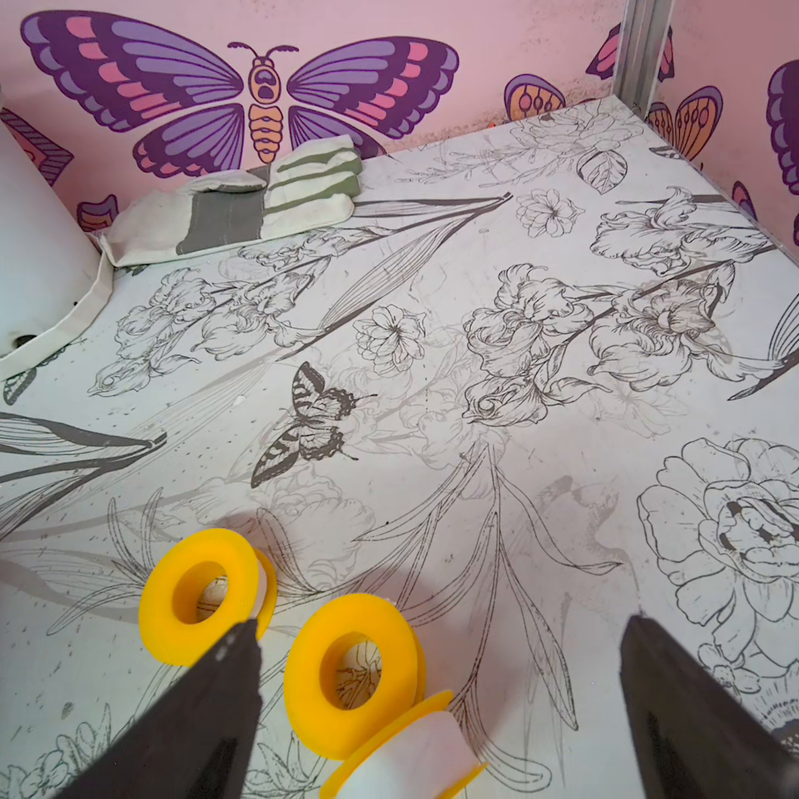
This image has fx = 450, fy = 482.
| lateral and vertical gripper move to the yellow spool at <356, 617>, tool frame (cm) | 4.0 left, 8.9 down |
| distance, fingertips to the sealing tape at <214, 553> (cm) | 17.8 |
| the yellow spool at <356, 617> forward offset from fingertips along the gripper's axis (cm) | 7.7 |
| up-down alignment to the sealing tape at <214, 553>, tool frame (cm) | 8.3 down |
